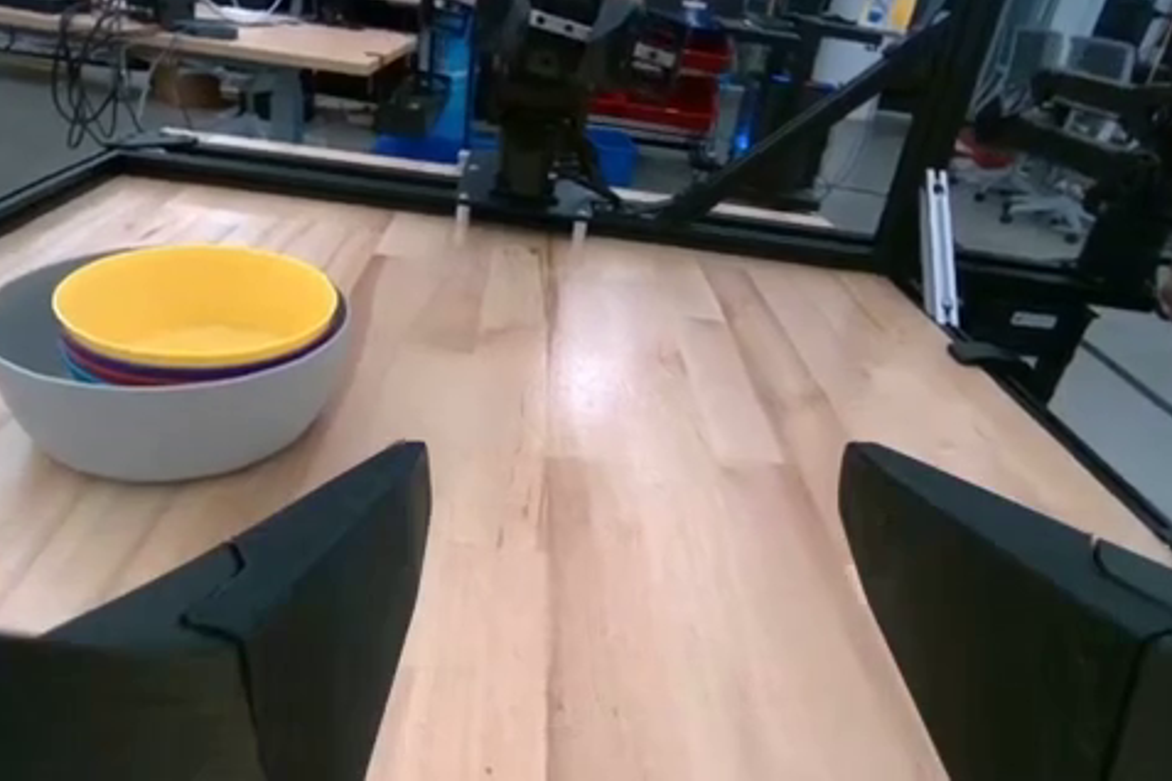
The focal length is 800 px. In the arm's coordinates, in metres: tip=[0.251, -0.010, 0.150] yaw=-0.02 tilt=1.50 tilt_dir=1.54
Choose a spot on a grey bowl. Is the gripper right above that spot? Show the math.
Grey bowl: at (170, 433)
Where the gripper would land: below the picture
Gap right in the picture ≈ -0.164 m
Gap up in the picture ≈ 0.209 m
Picture right, in the arm's axes = (cos(yaw), sin(yaw)) = (cos(-0.02), sin(-0.02)) = (1.000, -0.020)
Picture up, in the arm's axes = (-sin(yaw), cos(yaw)) = (0.020, 1.000)
Move = gap right × picture right + gap up × picture up = -0.164 × (1.000, -0.020) + 0.209 × (0.020, 1.000) = (-0.160, 0.212) m
Target = tip + move = (0.251, -0.010) + (-0.160, 0.212) = (0.091, 0.202) m
Distance to move = √((-0.160)² + 0.212²) = 0.266 m
Lined up (within 0.02 m)? 0.266 ≥ 0.02, so no
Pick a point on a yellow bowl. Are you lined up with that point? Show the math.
Yellow bowl: at (195, 303)
Where the gripper would land: below the picture
Gap right in the picture ≈ -0.198 m
Gap up in the picture ≈ 0.314 m
Picture right, in the arm's axes = (cos(yaw), sin(yaw)) = (cos(-0.02), sin(-0.02)) = (1.000, -0.020)
Picture up, in the arm's axes = (-sin(yaw), cos(yaw)) = (0.020, 1.000)
Move = gap right × picture right + gap up × picture up = -0.198 × (1.000, -0.020) + 0.314 × (0.020, 1.000) = (-0.192, 0.318) m
Target = tip + move = (0.251, -0.010) + (-0.192, 0.318) = (0.059, 0.308) m
Distance to move = √((-0.192)² + 0.318²) = 0.371 m
Lined up (within 0.02 m)? 0.371 ≥ 0.02, so no
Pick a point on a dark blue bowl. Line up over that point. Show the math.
Dark blue bowl: at (276, 357)
Where the gripper would land: below the picture
Gap right in the picture ≈ -0.127 m
Gap up in the picture ≈ 0.234 m
Picture right, in the arm's axes = (cos(yaw), sin(yaw)) = (cos(-0.02), sin(-0.02)) = (1.000, -0.020)
Picture up, in the arm's axes = (-sin(yaw), cos(yaw)) = (0.020, 1.000)
Move = gap right × picture right + gap up × picture up = -0.127 × (1.000, -0.020) + 0.234 × (0.020, 1.000) = (-0.122, 0.237) m
Target = tip + move = (0.251, -0.010) + (-0.122, 0.237) = (0.129, 0.227) m
Distance to move = √((-0.122)² + 0.237²) = 0.267 m
Lined up already (within 0.02 m)? 0.267 ≥ 0.02, so no
